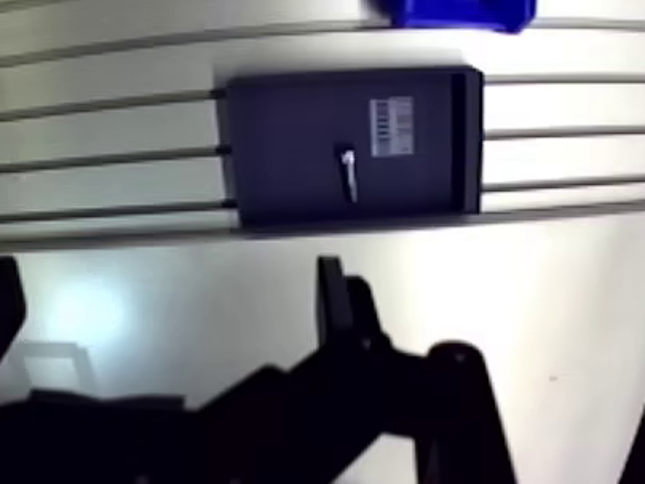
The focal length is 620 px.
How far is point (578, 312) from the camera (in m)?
0.56
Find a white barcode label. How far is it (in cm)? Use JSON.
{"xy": [390, 109], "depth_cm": 50.6}
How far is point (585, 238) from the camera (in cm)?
53.6
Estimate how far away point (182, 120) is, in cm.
52.0
